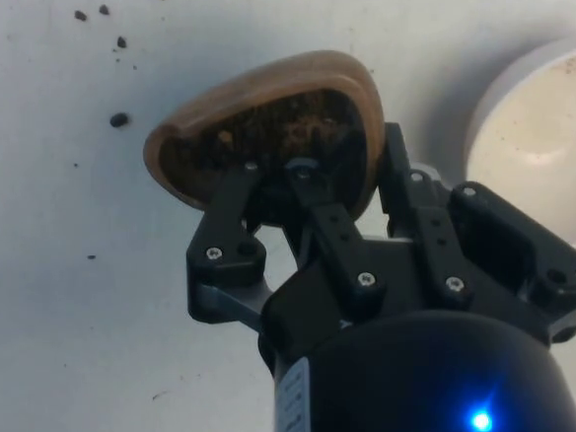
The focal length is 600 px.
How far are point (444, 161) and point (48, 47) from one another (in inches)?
9.25

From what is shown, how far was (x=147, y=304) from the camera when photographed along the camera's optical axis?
43.7cm

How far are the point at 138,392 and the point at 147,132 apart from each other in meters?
0.24

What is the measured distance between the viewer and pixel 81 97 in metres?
0.34

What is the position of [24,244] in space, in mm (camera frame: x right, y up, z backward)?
(-176, -19, -403)

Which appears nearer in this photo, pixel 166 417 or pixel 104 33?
pixel 104 33

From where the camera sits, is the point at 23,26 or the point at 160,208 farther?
the point at 160,208

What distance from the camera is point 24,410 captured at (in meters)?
0.51

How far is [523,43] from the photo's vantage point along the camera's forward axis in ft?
1.08

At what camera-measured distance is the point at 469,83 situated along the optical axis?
1.123 feet

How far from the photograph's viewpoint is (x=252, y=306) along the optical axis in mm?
149

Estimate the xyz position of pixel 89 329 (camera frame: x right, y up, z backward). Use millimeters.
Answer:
(-149, -86, -451)

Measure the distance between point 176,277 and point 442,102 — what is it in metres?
0.21

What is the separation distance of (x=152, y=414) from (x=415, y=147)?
321 mm

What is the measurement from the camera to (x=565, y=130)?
0.36 m

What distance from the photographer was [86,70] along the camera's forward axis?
33.4 centimetres

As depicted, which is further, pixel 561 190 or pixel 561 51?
pixel 561 190
